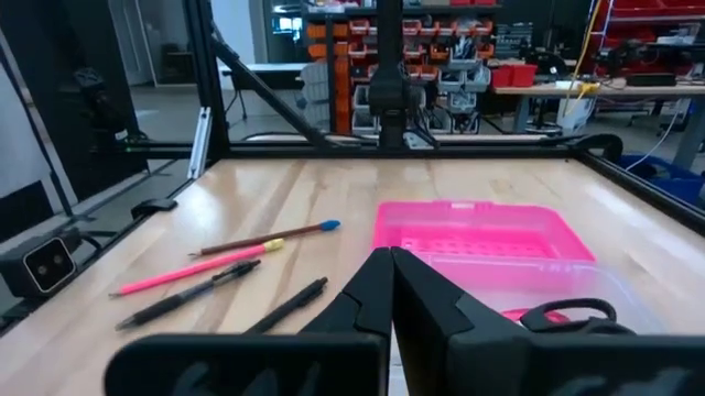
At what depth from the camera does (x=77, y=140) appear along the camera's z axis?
2233 mm

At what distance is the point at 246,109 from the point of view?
144.69 inches

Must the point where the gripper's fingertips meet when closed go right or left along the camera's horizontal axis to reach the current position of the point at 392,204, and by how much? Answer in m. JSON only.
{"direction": "right", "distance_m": 0.038}

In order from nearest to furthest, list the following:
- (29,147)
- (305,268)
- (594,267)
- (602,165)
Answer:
(594,267) < (305,268) < (602,165) < (29,147)

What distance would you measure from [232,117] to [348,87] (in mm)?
1815

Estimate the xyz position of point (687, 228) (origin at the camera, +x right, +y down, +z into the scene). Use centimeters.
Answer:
(41.8, 3.7, 44.2)

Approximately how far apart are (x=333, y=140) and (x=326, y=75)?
5.821 ft

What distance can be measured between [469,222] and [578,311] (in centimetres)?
16.8

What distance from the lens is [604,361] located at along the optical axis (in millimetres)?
35

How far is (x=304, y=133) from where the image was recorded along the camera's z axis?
709 mm

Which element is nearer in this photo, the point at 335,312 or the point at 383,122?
the point at 335,312

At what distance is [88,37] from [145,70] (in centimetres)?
206.6

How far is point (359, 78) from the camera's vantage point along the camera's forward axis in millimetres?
2281

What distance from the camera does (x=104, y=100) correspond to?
705 millimetres

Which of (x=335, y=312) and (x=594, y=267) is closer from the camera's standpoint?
(x=335, y=312)

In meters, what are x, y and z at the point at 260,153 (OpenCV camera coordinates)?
(-0.190, -0.092, 0.722)

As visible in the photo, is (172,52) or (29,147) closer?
(29,147)

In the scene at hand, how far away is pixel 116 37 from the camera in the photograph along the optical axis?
8.148 ft

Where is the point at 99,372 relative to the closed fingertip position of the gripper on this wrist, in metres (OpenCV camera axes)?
(-0.204, 0.114, 0.158)

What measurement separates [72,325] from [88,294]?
0.042 meters

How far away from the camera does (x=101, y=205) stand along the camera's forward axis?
231.3cm

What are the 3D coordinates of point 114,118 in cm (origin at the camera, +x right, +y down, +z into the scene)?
(-49.2, -16.5, 72.4)

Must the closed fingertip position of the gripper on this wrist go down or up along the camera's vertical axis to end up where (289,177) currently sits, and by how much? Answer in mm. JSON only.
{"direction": "up", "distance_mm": 56}

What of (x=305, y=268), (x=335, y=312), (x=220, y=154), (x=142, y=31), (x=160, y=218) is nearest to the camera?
(x=335, y=312)

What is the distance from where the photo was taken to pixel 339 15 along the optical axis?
2.160m

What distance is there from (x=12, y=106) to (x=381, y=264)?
2551 mm

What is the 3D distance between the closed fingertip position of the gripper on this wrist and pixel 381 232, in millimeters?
321
